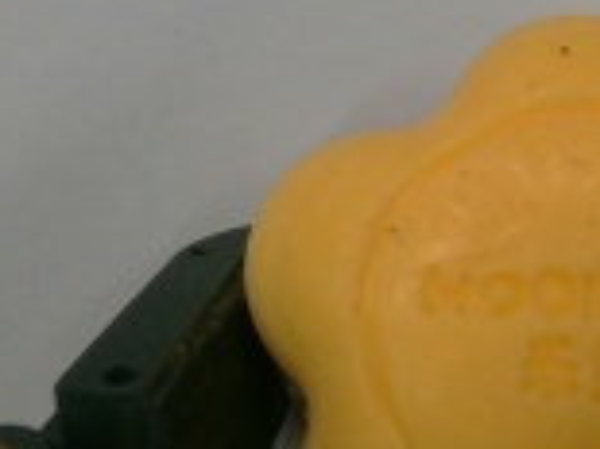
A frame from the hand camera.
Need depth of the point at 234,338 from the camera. about 0.081 meters
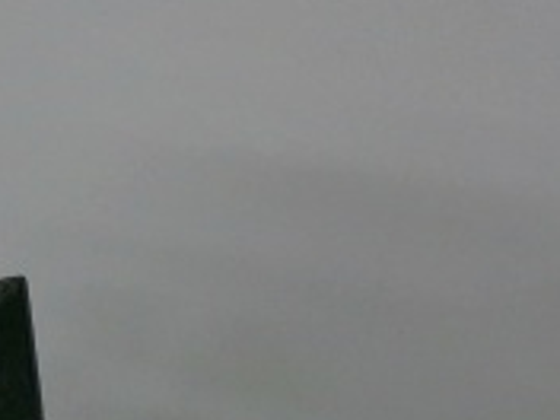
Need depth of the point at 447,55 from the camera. about 0.187 meters
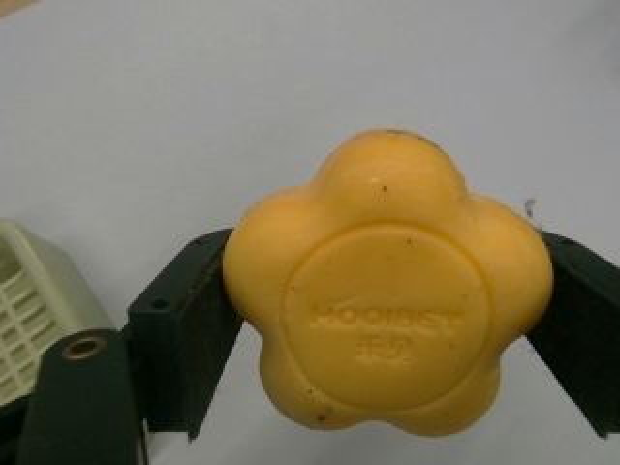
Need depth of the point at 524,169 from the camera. about 0.225 meters
